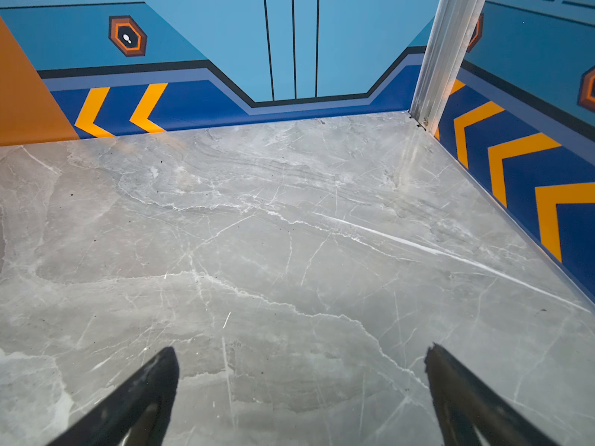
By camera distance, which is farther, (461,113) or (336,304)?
(461,113)

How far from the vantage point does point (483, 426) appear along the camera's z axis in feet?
0.217

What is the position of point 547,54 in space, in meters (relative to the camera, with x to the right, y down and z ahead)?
(0.266, -0.168, 0.255)

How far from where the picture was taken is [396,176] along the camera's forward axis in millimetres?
303

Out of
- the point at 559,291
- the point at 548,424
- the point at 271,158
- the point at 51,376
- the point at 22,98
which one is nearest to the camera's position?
the point at 548,424

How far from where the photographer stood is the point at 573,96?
0.238m

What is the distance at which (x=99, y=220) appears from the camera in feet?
0.875

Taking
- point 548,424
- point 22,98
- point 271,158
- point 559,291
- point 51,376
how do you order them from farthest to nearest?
point 22,98 > point 271,158 > point 559,291 > point 51,376 > point 548,424

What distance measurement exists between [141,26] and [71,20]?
3.22 inches

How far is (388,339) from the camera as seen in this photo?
18.2cm

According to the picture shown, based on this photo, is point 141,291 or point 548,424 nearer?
point 548,424

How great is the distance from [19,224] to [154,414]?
12.09 inches

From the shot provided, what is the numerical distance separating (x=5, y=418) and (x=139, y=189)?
0.204 m

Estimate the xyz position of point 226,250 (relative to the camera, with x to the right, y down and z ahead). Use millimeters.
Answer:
(-66, 24, 237)

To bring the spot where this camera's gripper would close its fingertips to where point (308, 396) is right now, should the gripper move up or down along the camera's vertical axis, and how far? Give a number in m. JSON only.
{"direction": "down", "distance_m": 0.055}

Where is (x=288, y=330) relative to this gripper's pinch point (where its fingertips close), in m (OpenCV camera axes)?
(-0.007, 0.027, 0.092)

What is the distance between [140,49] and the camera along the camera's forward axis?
0.345 m

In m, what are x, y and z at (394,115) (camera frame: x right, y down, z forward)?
(0.161, -0.169, 0.408)

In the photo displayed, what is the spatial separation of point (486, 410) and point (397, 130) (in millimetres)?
375

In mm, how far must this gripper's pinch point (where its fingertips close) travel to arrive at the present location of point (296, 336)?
94

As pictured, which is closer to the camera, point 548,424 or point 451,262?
point 548,424

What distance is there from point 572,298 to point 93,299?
0.387 meters

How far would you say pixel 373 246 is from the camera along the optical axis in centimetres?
23.5

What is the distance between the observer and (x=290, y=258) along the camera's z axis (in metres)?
0.230

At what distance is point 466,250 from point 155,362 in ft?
0.824

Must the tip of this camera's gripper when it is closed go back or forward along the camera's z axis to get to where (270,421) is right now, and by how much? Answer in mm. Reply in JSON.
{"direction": "forward", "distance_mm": 58}

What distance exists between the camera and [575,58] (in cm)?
23.3
